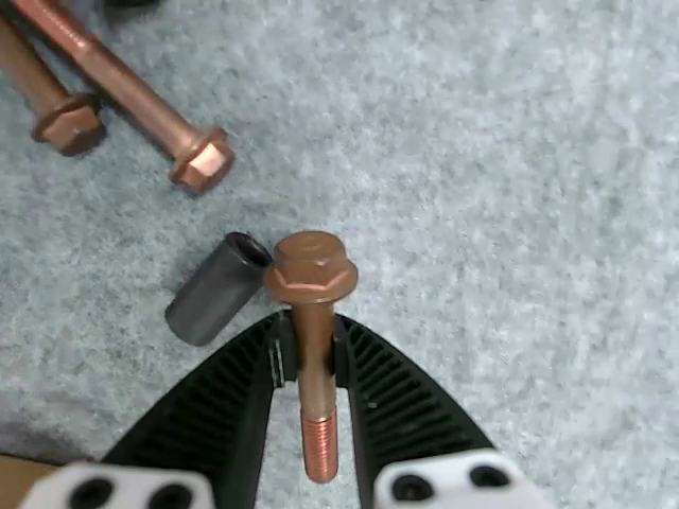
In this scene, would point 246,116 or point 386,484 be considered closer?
point 386,484

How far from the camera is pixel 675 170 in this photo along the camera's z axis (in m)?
0.133

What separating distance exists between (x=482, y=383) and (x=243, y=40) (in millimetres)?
135

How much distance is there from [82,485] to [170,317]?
0.086 m

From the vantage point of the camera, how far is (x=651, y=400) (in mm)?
170

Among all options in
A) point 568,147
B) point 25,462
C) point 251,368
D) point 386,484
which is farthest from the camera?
point 25,462

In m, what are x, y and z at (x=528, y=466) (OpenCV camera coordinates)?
(0.077, 0.083, 0.185)

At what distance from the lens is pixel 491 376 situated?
16.9 centimetres

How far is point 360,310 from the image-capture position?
161 mm

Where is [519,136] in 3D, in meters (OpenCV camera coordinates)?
(0.052, -0.031, 0.132)

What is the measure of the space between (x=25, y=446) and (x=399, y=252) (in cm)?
16.8

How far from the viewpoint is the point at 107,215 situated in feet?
0.513

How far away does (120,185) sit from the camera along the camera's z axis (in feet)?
0.499

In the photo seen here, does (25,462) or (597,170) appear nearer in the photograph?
(597,170)

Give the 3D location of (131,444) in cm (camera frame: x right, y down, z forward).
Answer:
(-3.2, 3.2, 8.0)

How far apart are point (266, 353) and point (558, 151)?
95 millimetres

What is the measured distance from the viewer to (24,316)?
0.173m

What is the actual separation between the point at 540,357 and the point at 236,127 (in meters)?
0.125

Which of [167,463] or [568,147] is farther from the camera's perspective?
[568,147]

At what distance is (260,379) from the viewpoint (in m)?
0.104

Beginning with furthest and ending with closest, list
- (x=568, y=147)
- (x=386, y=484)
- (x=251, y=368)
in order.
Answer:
(x=568, y=147), (x=251, y=368), (x=386, y=484)

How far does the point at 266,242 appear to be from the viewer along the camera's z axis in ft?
0.509
